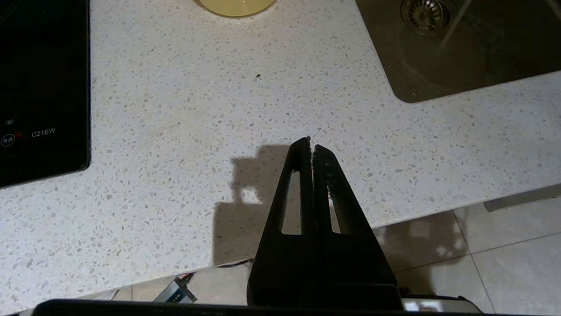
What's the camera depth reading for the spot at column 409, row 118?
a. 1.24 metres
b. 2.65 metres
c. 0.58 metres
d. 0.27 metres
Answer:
d. 0.27 metres
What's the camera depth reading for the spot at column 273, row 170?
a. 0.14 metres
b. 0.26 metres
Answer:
b. 0.26 metres
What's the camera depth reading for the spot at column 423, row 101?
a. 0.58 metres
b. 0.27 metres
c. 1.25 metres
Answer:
b. 0.27 metres
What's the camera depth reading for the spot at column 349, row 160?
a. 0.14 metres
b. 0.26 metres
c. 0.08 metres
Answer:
b. 0.26 metres
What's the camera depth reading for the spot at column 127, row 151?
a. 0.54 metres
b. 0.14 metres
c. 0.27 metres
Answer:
c. 0.27 metres
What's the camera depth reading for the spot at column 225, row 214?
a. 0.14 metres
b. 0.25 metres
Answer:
b. 0.25 metres
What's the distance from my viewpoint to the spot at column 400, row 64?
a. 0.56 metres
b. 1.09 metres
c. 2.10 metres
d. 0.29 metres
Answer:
d. 0.29 metres
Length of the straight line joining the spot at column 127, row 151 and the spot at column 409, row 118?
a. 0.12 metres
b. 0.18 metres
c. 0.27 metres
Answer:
c. 0.27 metres
